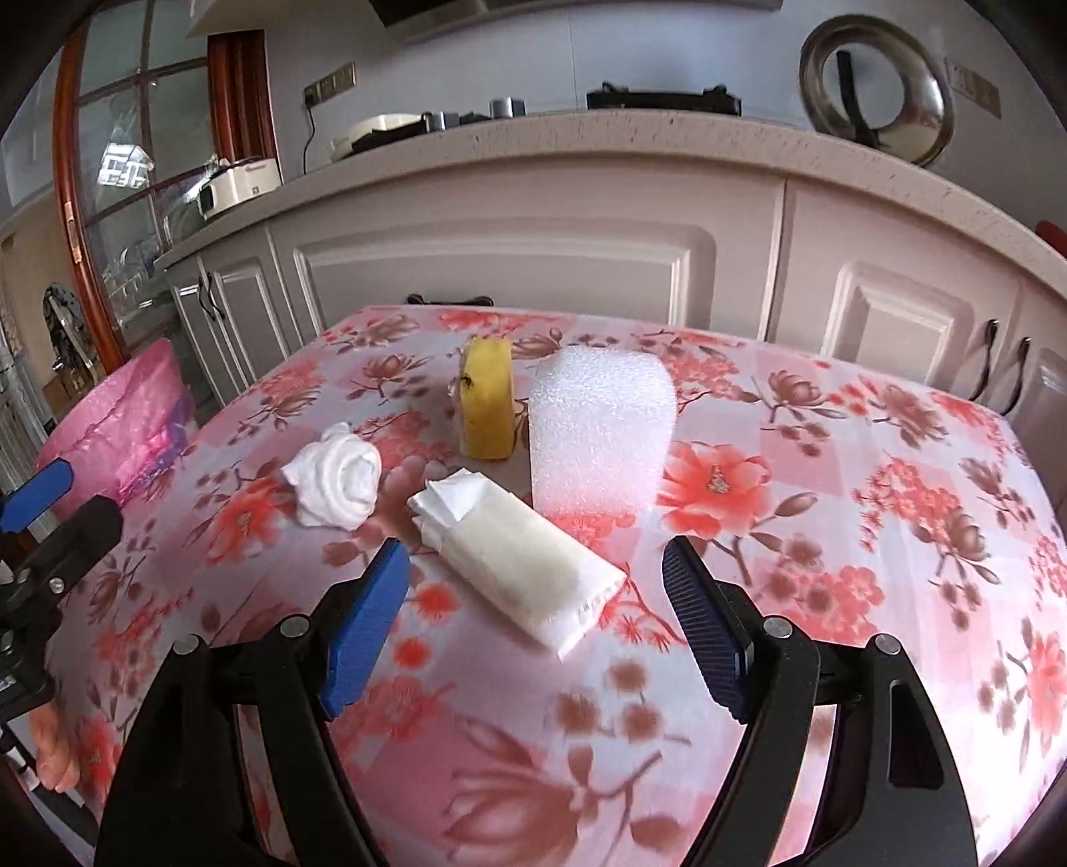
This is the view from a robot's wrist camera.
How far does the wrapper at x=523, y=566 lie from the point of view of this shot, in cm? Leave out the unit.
15.5
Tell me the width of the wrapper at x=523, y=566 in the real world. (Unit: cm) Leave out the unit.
4.2
